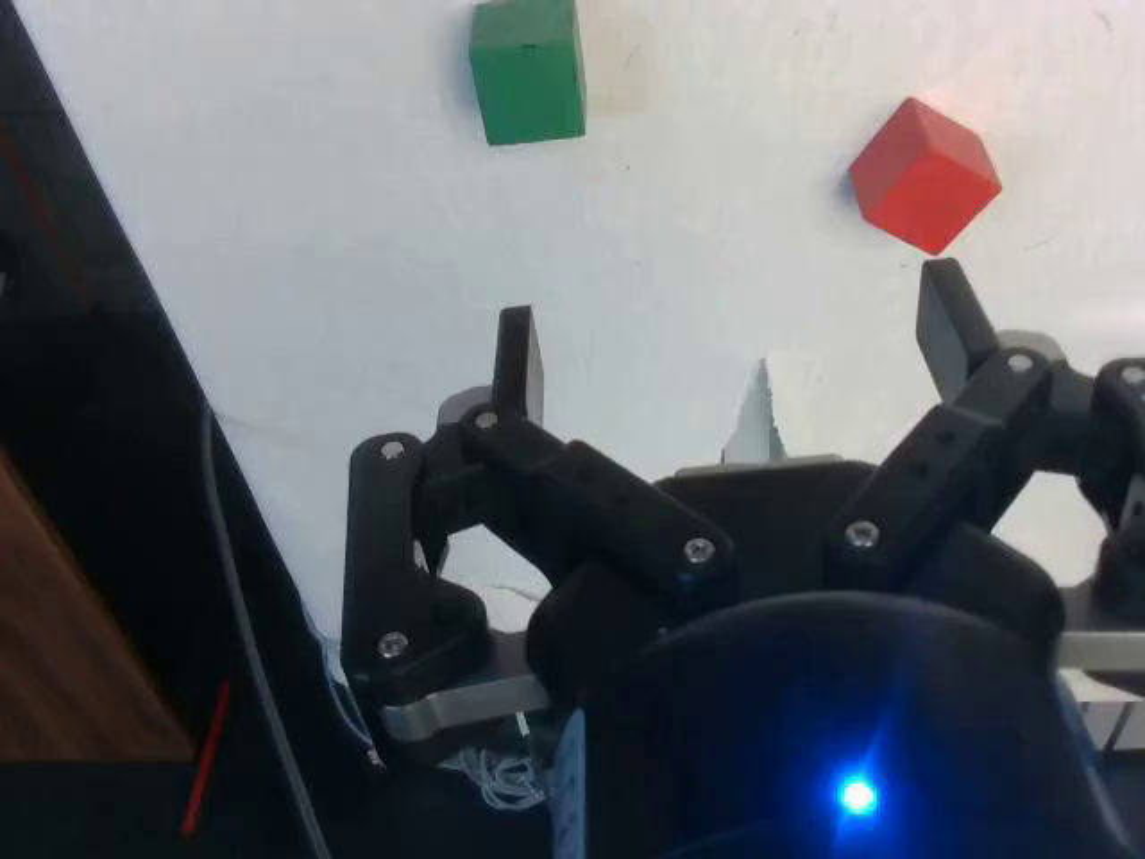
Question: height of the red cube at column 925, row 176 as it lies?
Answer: 5.3 cm

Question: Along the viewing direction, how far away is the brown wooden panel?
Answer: 103.9 cm

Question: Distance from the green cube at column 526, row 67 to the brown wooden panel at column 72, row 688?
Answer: 80.9 cm

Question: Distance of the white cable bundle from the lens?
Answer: 108.8 cm

